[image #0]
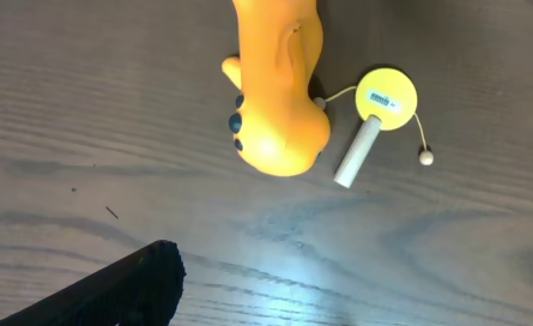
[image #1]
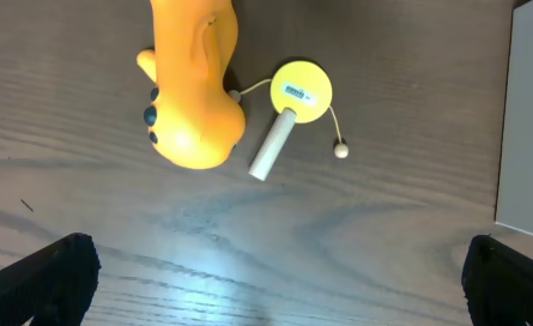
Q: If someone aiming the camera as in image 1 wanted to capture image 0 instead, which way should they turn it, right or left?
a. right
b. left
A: b. left
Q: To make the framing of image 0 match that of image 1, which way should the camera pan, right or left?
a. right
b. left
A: a. right
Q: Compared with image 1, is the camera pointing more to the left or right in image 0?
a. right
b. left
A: b. left
